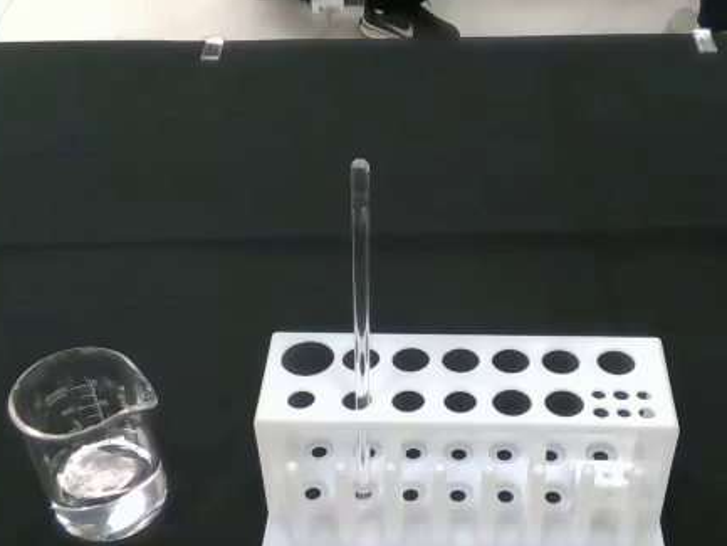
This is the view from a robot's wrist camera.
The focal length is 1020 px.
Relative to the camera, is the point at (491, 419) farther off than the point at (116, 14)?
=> nope
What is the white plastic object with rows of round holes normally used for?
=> Holding test tubes upright
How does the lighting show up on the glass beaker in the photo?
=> It makes bright, shiny reflections on the glass, mostly near its bottom.
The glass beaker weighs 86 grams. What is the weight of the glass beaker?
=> The glass beaker weighs 86 grams.
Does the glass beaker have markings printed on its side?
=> Yes, it does
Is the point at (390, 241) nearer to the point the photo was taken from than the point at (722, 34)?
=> yep
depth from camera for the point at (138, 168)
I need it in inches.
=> 35.6 in
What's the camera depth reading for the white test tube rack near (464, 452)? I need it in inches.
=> 22.5 in
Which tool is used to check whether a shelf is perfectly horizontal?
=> A spirit level
